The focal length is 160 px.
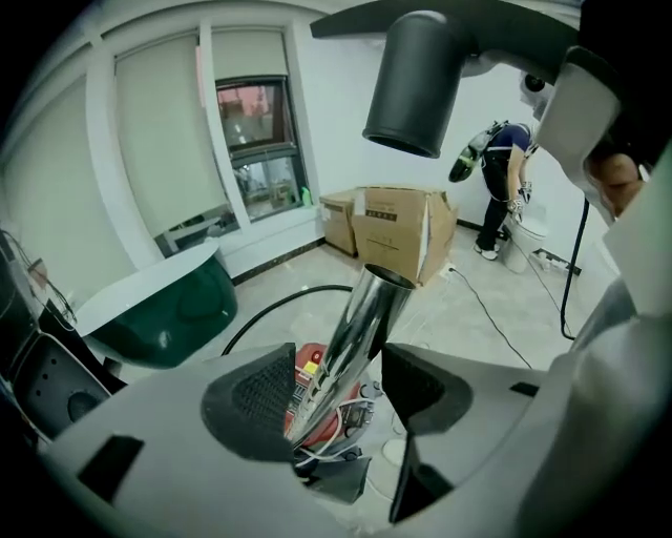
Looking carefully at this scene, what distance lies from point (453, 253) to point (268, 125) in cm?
219.7

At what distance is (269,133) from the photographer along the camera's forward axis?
1242 millimetres

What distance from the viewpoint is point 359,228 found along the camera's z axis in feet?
3.833

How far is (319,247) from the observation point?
5.730 ft

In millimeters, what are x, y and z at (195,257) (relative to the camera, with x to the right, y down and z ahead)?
(-939, -49, 840)

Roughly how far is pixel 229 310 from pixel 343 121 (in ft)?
6.722

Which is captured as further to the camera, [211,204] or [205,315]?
[211,204]

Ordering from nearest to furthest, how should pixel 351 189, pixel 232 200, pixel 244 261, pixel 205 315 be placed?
pixel 205 315 < pixel 232 200 < pixel 244 261 < pixel 351 189

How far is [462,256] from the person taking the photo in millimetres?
1251

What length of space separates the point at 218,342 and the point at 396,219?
140.0 cm

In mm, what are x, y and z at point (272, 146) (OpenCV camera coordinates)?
(-647, -1171, 1282)

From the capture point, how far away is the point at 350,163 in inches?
62.29

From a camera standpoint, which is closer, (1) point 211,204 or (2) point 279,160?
(1) point 211,204

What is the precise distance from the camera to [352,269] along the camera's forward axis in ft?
4.436

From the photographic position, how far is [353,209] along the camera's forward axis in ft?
3.714

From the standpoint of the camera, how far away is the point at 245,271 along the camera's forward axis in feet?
4.560

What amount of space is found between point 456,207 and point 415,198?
63.7cm
